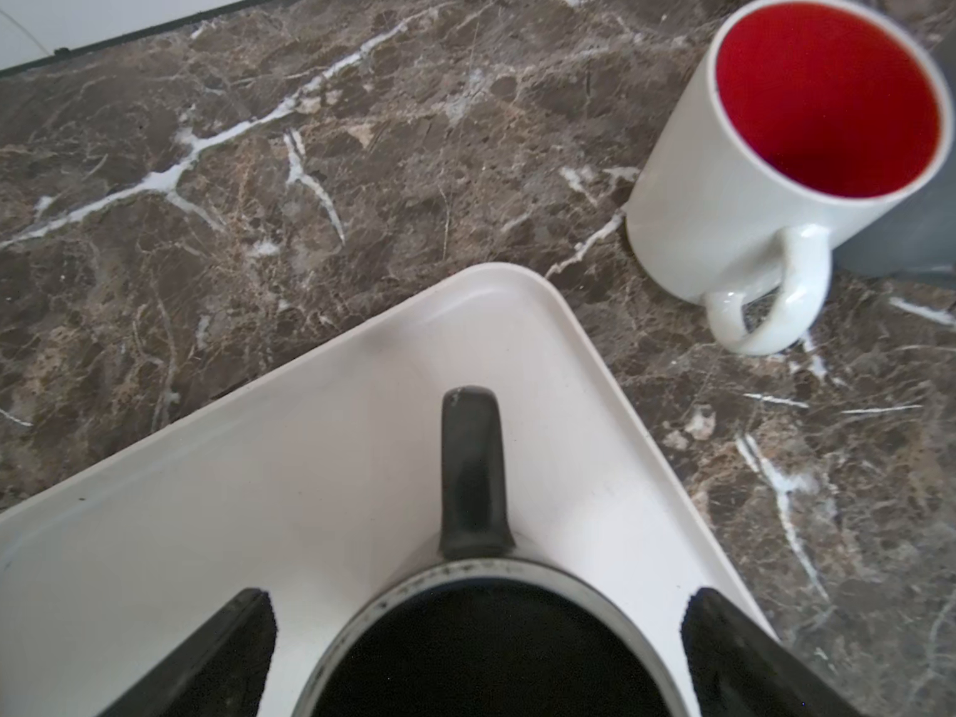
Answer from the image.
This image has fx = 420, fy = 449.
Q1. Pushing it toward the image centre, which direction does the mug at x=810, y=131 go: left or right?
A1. left

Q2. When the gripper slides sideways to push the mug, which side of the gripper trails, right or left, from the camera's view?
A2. left

